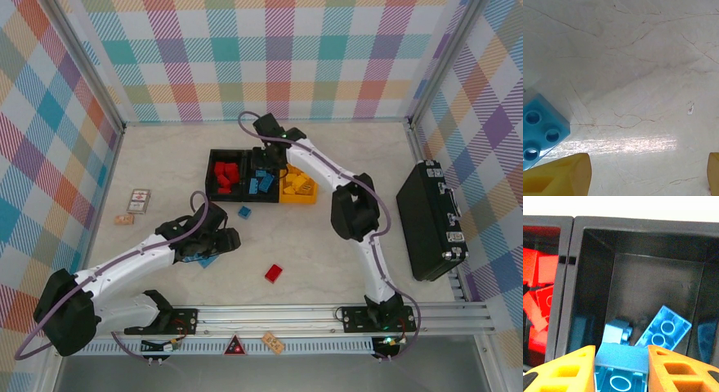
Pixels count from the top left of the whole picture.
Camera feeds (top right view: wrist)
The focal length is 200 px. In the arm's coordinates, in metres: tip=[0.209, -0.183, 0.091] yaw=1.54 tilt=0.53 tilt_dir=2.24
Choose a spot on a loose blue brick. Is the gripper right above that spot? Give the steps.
Loose blue brick: at (524, 133)
Spot straight below the gripper: (609, 121)
Error right in the image ≈ -0.057 m
Error up in the image ≈ 0.004 m
Image right, in the arm's axes = (cos(yaw), sin(yaw)) = (cos(1.54), sin(1.54)) = (0.031, 1.000)
Image up, in the arm's axes = (-sin(yaw), cos(yaw)) = (-1.000, 0.031)
Move = error right × image right + error up × image up = -0.057 × (0.031, 1.000) + 0.004 × (-1.000, 0.031) = (-0.006, -0.057) m
Target = tip + move = (0.209, -0.183) + (-0.006, -0.057) = (0.203, -0.240) m
Length of the move = √((-0.006)² + (-0.057)²) = 0.057 m
Lined up (within 0.02 m)? 0.057 ≥ 0.02, so no
